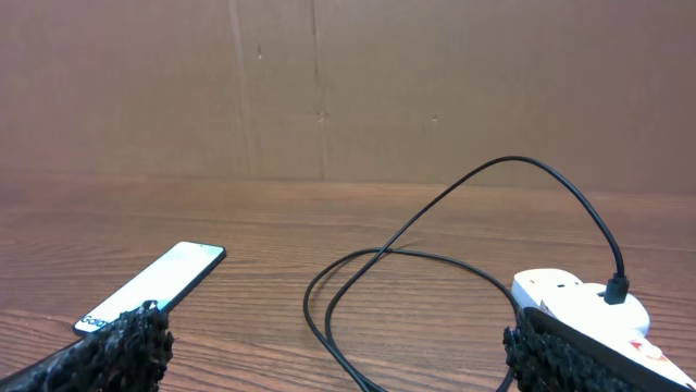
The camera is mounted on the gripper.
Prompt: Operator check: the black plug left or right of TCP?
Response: right

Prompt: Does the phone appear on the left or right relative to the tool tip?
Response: left

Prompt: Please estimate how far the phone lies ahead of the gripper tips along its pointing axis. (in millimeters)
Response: 265

